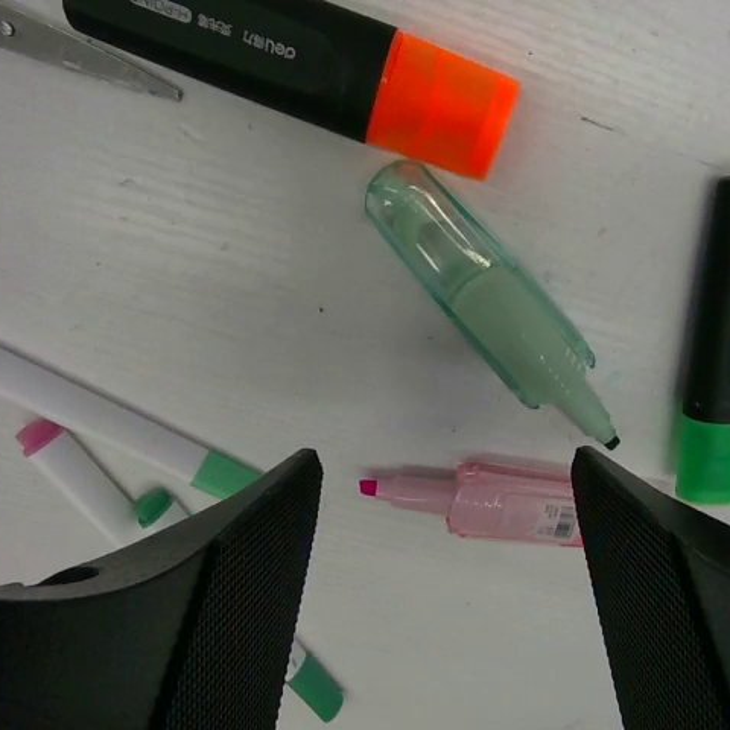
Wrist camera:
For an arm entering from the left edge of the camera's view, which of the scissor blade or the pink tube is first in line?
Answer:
the scissor blade
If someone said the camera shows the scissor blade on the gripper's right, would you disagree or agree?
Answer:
disagree
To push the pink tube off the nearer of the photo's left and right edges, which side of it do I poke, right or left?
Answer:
left
